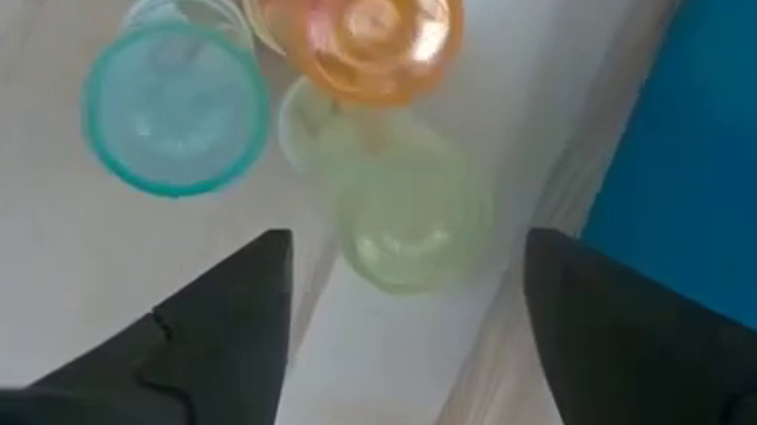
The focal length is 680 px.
Prompt: To slide the teal bottle seen at column 175, row 104 until it touches the pale green bottle seen at column 407, row 208, which way, right or left, must the teal bottle seen at column 175, row 104 be pushed as seen in the image?
A. right
B. left
Response: A

Prompt: If the robot must leave behind whichever item appears nearer the bottom of the photo, which of the teal bottle seen at column 175, row 104 or the pale green bottle seen at column 407, row 208 does it take?
A. the teal bottle
B. the pale green bottle
Response: A

Prompt: For an arm entering from the left edge of the camera's view, which of the pale green bottle seen at column 407, row 208 or the teal bottle seen at column 175, row 104 is first in line?
A. the pale green bottle
B. the teal bottle
Response: B

Prompt: If each object's y is its pixel distance from the top edge of the image, which is nearer zero, the pale green bottle seen at column 407, row 208 or the orange bottle seen at column 376, row 11?
A. the pale green bottle
B. the orange bottle
Response: B

Prompt: After turning the picture upside down, would the teal bottle seen at column 175, row 104 end up nearer the top edge than the orange bottle seen at column 376, row 11?
A. no
B. yes
Response: B

